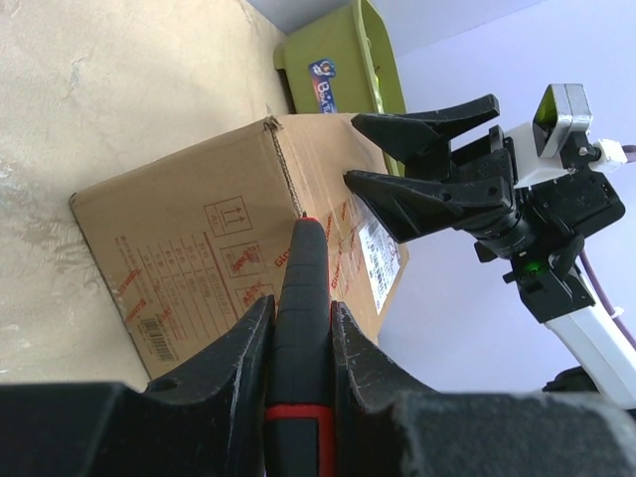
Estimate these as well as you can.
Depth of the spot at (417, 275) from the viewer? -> 93.7 centimeters.
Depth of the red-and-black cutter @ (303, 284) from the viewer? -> 13.6 centimeters.
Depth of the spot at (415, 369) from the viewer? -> 95.8 centimeters.
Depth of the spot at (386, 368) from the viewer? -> 8.1 centimeters.
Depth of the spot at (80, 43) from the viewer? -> 32.8 centimeters.
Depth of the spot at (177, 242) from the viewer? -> 27.6 centimeters.
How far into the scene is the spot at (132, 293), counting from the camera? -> 30.9 centimeters.
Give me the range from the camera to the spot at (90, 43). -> 33.8 centimeters.
